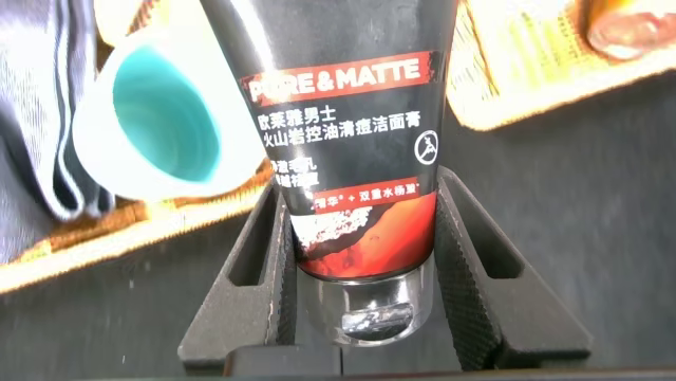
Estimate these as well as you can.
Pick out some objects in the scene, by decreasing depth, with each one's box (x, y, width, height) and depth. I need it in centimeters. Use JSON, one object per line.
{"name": "yellow towel", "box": [447, 0, 229, 130], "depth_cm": 28.1}
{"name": "orange plastic bottle", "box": [587, 0, 89, 59], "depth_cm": 26.2}
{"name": "dark gray cloth", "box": [0, 0, 114, 264], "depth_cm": 20.3}

